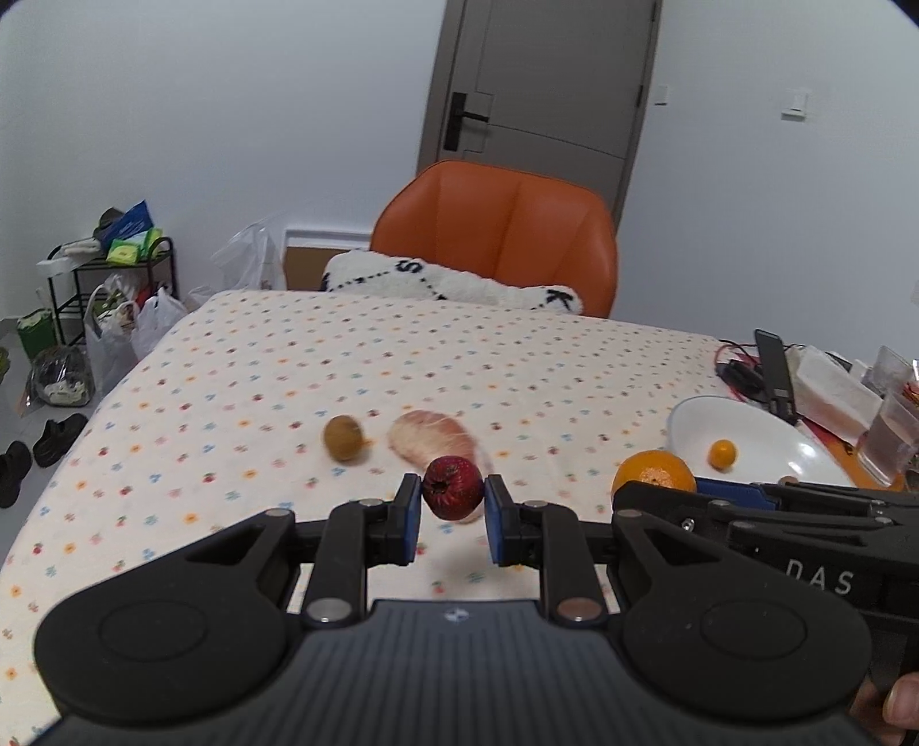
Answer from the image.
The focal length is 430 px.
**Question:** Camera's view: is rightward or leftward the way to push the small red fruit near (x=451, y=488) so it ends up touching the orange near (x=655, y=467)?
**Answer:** rightward

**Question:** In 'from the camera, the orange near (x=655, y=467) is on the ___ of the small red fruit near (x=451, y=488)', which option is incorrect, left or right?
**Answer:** left

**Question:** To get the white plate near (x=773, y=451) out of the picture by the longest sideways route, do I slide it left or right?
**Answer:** left

